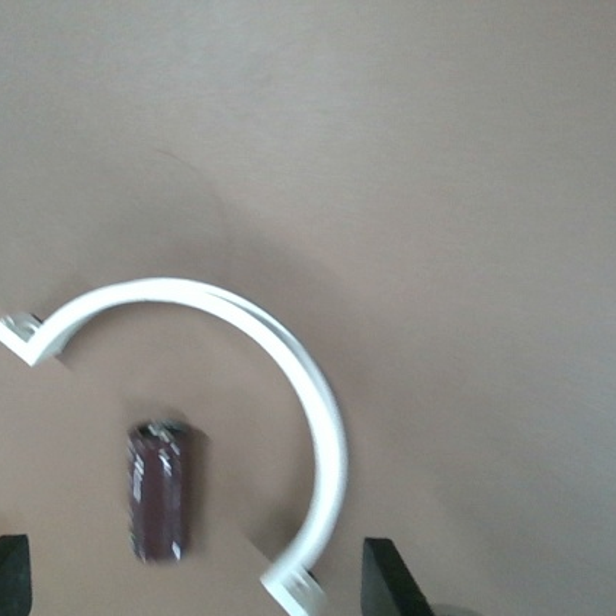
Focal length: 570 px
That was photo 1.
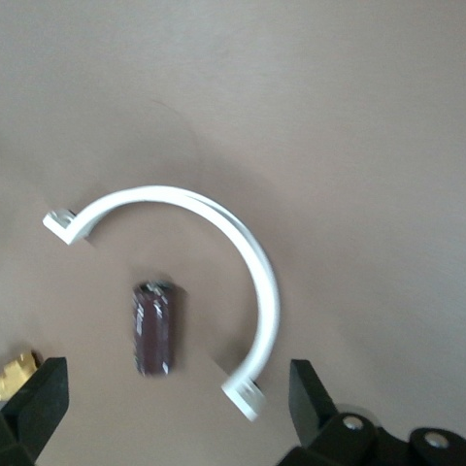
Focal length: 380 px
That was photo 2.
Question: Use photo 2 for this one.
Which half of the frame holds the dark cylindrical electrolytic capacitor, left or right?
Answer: left

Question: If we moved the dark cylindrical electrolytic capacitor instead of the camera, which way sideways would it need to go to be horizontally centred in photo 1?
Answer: right

